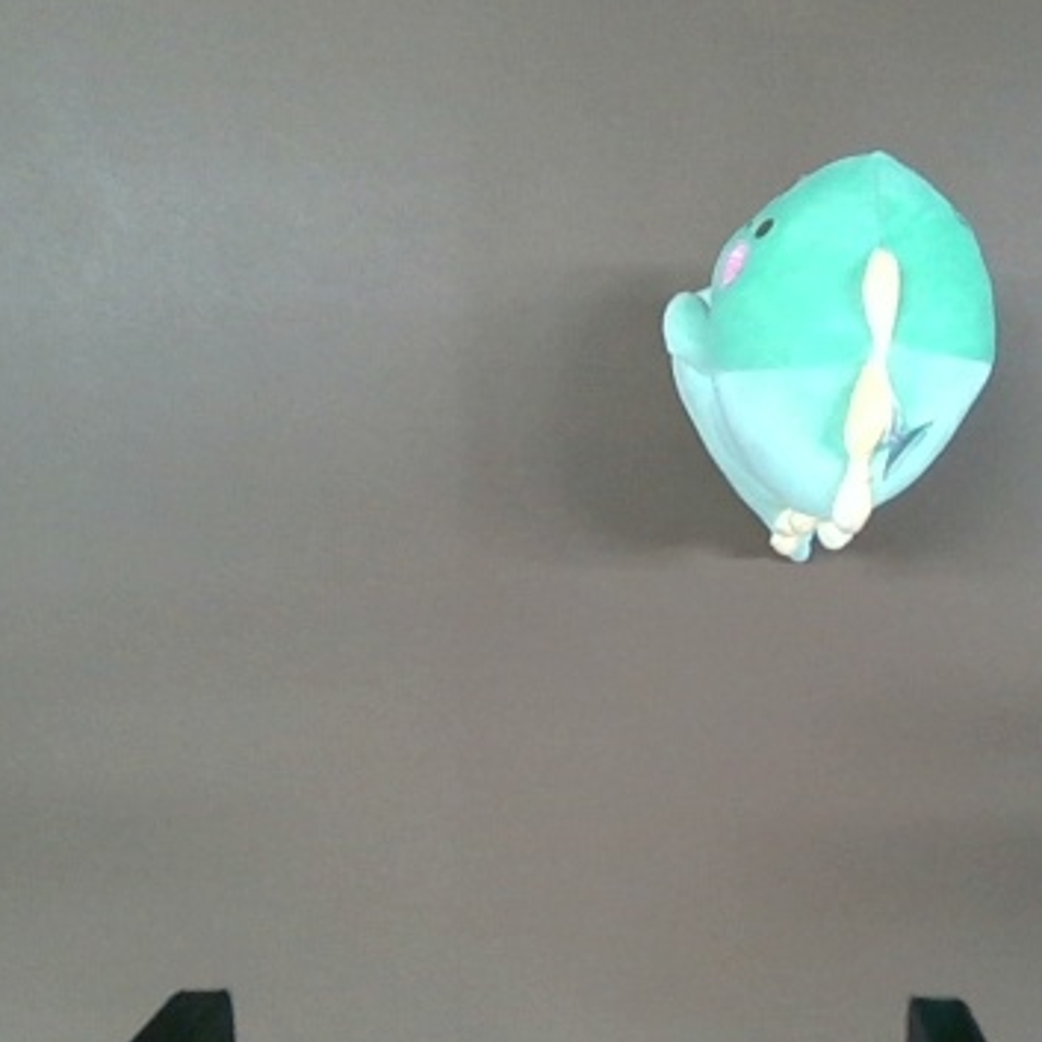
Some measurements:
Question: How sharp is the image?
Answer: The image is slightly soft and grainy, but the main shapes are still easy to make out.

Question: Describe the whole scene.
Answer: A green and pale blue plush toy with a dark eye, a pink cheek and a cream strip along its side is on a plain grey-brown surface, toward the upper right. Two dark gripper tips show at the bottom edge, and the rest of the surface is empty.

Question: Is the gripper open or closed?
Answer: Open

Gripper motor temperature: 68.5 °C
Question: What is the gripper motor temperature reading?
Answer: 68.5 °C

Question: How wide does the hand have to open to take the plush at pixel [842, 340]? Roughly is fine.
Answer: around 11 cm

